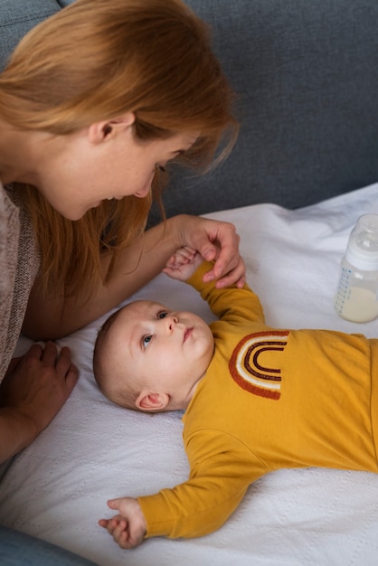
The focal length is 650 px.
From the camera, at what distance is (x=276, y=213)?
1.63 metres

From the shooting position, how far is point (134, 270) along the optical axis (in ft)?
4.53

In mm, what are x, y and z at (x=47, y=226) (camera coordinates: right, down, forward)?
(-257, -103, 1173)

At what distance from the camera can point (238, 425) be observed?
1.10 meters

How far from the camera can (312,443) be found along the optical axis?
1.08 metres

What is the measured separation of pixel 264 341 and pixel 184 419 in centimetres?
20

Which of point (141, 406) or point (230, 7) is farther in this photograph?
point (230, 7)

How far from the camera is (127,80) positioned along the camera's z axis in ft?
2.84

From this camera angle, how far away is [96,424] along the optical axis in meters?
1.20

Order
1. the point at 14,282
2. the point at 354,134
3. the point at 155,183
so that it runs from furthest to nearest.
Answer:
the point at 354,134 → the point at 155,183 → the point at 14,282

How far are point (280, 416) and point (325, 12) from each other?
3.20 feet

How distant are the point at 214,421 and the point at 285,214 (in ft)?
2.34

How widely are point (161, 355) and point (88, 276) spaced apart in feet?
0.88

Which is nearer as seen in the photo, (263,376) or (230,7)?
(263,376)

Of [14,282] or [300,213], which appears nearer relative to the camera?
[14,282]

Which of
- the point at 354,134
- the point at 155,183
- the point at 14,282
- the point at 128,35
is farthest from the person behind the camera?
the point at 354,134

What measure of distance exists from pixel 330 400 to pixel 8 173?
0.65 m

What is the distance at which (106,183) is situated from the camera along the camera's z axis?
1.00 meters

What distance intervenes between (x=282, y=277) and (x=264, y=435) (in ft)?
1.61

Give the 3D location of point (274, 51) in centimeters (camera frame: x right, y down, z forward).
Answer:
(20, -54, 150)

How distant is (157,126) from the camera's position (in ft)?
3.01

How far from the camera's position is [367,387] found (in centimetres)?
111

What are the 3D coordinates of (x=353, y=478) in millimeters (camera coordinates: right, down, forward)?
(282, 336, 1109)
